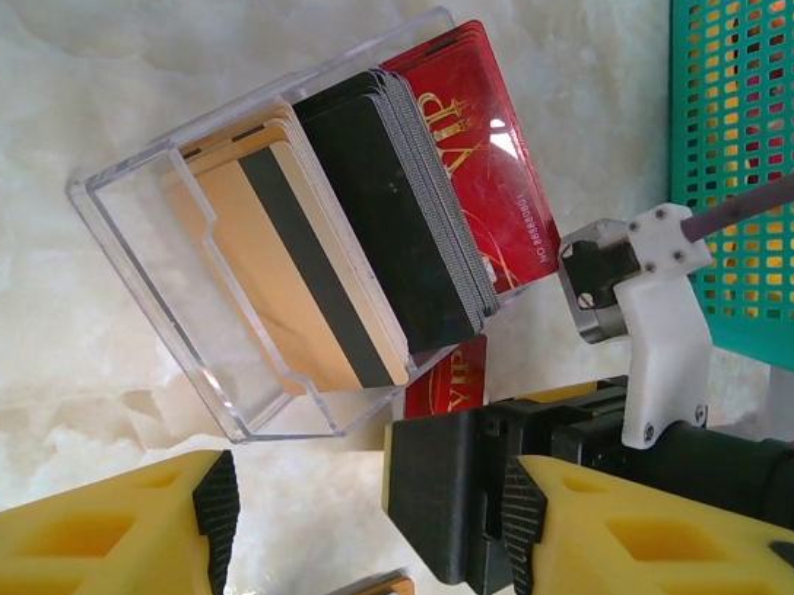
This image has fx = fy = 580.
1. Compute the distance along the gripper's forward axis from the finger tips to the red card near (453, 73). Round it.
12 cm.
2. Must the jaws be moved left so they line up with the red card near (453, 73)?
No.
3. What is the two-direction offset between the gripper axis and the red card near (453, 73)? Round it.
3 cm to the right; 5 cm up.
